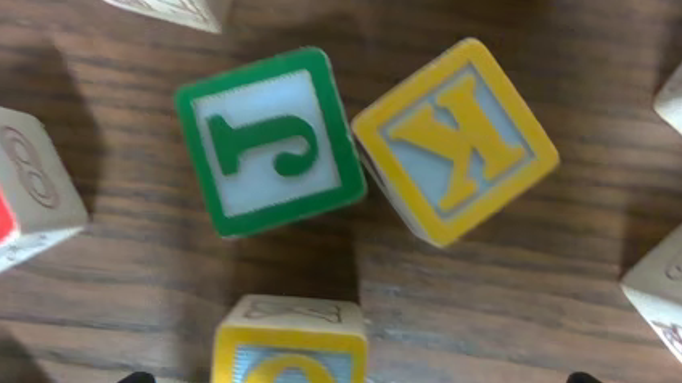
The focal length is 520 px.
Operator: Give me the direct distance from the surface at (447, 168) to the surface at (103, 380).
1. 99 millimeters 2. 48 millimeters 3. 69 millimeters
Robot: 1. 99 millimeters
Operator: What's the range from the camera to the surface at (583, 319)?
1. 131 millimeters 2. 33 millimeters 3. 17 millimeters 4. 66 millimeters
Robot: 1. 131 millimeters
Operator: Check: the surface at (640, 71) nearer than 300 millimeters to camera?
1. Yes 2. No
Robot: 1. Yes
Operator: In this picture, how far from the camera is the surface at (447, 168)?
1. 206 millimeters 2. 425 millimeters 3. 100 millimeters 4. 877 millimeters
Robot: 3. 100 millimeters
